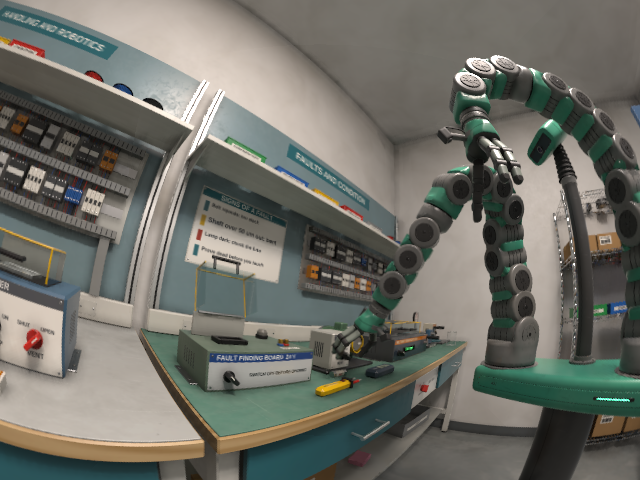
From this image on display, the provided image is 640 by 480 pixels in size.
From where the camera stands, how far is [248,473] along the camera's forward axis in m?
0.274

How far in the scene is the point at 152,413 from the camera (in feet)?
0.796

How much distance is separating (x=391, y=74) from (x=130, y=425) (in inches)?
95.77

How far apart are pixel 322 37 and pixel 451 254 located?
2094mm

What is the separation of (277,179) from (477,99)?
821 mm

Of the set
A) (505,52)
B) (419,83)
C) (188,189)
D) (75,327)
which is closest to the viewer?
(75,327)

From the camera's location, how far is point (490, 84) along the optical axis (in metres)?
0.354

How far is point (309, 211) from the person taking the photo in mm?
1333

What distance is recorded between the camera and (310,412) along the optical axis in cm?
38.7

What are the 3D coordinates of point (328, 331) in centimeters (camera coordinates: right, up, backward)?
(2.7, -29.0, -75.3)

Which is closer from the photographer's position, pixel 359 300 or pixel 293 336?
pixel 293 336

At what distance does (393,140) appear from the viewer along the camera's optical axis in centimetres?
263.1

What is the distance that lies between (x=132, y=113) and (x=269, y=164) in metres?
0.773

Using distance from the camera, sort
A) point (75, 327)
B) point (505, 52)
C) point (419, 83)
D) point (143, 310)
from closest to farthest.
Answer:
point (75, 327) → point (143, 310) → point (505, 52) → point (419, 83)

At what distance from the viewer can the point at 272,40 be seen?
4.613ft

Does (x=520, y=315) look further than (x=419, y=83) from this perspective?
No

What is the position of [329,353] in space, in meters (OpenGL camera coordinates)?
(0.029, -0.343, -0.699)

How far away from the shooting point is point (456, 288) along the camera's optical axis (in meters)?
1.858

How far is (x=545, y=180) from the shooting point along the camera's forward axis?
147.4cm

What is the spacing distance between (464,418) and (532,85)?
7.287ft

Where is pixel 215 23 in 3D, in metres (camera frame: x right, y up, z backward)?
(-0.659, 1.364, -1.048)

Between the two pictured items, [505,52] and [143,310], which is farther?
[505,52]

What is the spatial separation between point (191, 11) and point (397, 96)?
185.2 centimetres
